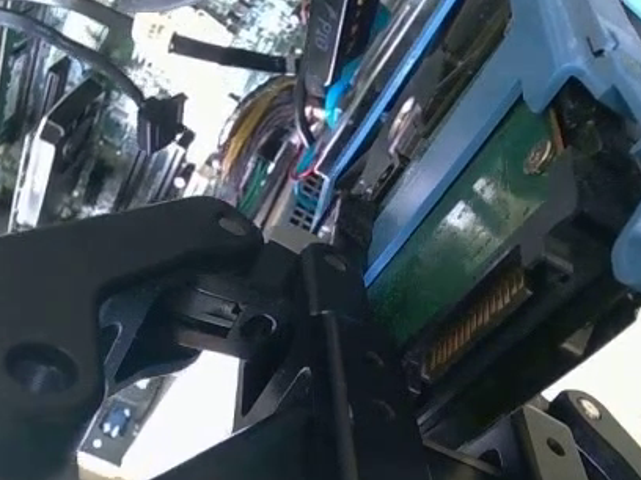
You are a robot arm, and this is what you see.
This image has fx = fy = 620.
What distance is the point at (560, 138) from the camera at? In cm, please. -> 9.0 cm
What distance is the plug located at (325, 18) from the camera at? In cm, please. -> 12.0 cm
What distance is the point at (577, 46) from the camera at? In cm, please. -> 9.3 cm
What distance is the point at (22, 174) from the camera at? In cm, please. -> 34.6 cm
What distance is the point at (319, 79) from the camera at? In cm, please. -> 12.9 cm
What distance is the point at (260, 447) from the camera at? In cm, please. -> 7.5 cm
